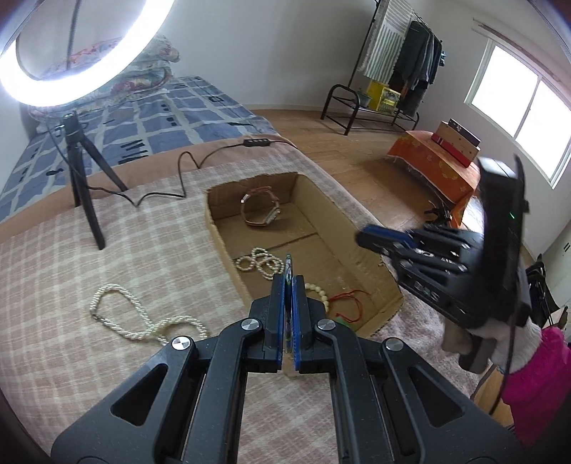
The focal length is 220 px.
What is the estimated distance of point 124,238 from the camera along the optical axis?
264mm

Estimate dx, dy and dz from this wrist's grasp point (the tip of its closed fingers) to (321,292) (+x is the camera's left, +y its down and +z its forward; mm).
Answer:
(-46, 52, 142)

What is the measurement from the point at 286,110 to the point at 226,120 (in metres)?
1.343

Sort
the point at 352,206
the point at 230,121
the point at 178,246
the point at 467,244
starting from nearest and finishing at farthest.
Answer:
the point at 467,244 < the point at 178,246 < the point at 352,206 < the point at 230,121

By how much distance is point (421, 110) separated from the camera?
234.1 cm

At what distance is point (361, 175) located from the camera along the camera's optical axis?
4.101ft

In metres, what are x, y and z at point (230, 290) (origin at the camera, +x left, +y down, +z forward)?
(0.070, 0.081, 0.261)

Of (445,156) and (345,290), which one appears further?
(445,156)

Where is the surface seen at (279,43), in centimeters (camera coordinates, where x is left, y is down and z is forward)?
(5.0, -139.2, 125.9)

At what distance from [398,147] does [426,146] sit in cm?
23.0

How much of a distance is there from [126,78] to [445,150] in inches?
83.25

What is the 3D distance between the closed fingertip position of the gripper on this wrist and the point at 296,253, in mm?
191

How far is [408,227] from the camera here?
102.3cm

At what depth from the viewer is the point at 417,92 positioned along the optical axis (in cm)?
171.4

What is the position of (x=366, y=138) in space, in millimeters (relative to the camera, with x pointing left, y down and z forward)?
(-721, -778, 1782)

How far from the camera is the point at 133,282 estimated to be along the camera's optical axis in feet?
0.746

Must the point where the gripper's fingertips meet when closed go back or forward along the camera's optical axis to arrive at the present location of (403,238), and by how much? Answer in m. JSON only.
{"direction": "forward", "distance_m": 0.053}

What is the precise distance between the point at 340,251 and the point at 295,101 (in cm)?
187.2

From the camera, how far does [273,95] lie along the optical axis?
162.9 cm

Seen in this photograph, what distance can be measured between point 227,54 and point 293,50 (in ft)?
1.839

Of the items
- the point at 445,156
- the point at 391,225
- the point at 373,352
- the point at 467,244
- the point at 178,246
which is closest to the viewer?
the point at 373,352

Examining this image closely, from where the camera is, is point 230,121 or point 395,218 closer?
point 230,121

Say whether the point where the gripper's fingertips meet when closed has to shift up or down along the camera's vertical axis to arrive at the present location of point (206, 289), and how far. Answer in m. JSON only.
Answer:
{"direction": "down", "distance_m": 0.045}

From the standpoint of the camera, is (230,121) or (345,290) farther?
(230,121)

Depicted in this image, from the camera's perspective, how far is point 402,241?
177mm

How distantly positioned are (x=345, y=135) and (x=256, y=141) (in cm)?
139.4

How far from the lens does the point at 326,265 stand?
31.7cm
